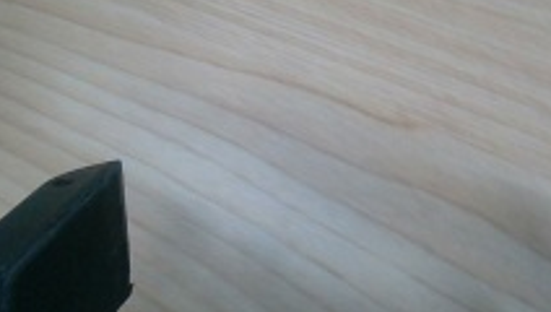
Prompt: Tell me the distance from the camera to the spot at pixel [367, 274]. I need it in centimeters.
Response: around 11.9 centimeters

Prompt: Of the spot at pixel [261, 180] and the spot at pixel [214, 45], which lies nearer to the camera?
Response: the spot at pixel [261, 180]

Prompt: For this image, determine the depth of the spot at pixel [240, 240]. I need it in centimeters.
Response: around 12.6 centimeters

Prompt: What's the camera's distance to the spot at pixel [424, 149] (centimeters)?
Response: around 13.5 centimeters

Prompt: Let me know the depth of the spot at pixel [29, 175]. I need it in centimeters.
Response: around 14.0 centimeters

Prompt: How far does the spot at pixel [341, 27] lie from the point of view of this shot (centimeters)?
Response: around 15.9 centimeters

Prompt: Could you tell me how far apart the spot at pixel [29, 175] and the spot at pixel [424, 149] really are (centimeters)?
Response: around 9.7 centimeters

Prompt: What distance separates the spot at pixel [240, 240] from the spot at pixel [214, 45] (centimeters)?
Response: around 6.0 centimeters

